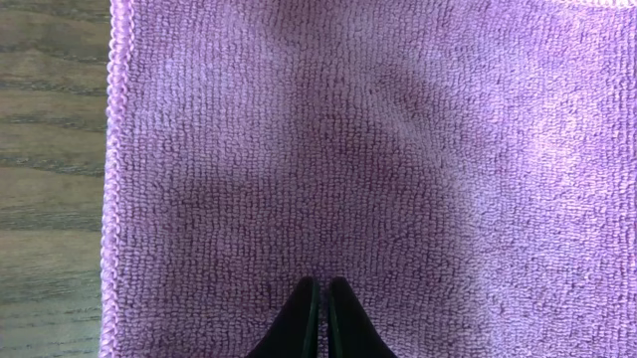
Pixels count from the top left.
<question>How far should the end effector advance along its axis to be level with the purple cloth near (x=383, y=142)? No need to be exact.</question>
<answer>3 cm from the fingertips.</answer>
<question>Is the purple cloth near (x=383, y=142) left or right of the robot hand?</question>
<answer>Pretty sure it's right.</answer>
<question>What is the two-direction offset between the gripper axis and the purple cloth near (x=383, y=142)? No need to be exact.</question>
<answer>It's 2 cm to the right and 4 cm up.</answer>
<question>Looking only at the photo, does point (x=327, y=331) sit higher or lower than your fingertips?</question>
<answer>Point (x=327, y=331) is lower in the photo.</answer>
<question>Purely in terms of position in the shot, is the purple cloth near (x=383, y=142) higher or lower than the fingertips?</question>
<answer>In the shot, the purple cloth near (x=383, y=142) appears higher than the fingertips.</answer>
